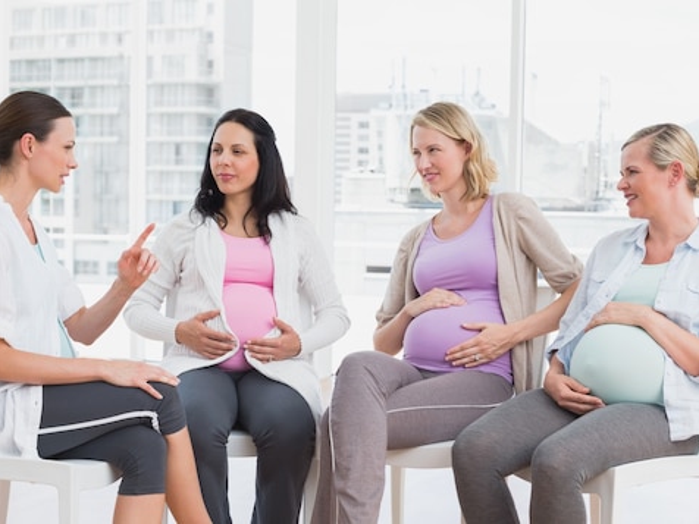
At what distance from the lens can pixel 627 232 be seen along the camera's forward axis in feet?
8.68

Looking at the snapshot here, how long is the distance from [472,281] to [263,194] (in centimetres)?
57

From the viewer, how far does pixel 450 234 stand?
289cm

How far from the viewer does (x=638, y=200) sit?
100 inches

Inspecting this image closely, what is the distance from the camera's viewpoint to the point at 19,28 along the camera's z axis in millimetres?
6261

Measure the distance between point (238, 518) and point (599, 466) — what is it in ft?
4.62

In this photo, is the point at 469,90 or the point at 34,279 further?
the point at 469,90

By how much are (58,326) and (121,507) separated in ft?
1.44

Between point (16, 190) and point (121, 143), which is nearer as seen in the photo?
point (16, 190)

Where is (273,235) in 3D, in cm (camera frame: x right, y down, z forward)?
(-19, -7, 286)

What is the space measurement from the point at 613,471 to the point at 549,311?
0.57 m

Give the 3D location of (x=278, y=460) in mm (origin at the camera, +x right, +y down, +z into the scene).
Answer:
(-157, 436, 2499)

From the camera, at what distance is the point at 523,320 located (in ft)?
8.95

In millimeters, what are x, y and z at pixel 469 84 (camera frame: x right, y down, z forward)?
(575, -854, 5470)

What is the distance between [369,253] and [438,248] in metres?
2.88

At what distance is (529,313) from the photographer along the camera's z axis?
280cm

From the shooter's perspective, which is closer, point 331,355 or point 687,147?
point 687,147

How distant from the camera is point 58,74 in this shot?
20.5 feet

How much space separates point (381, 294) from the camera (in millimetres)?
5740

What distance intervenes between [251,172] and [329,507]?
882mm

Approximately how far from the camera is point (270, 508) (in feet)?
8.25
